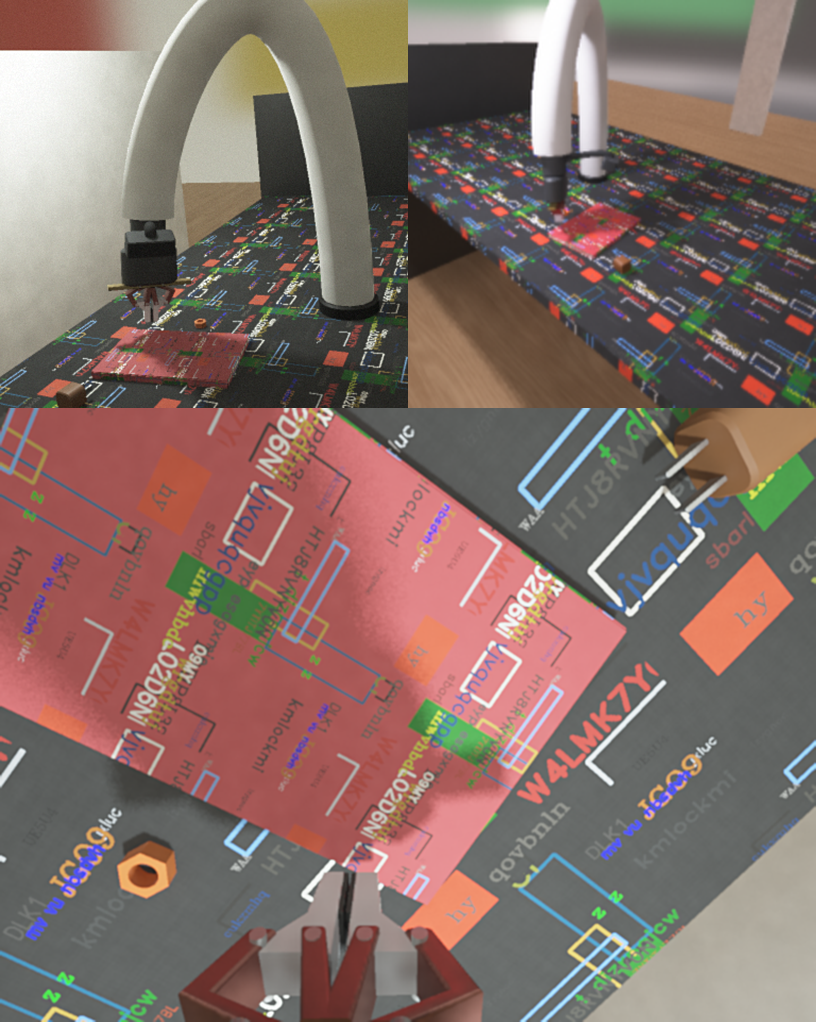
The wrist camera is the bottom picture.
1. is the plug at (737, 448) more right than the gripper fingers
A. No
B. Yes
B
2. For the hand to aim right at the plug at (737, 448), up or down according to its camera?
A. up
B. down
A
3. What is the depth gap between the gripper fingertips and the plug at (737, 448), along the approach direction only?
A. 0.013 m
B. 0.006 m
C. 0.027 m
C
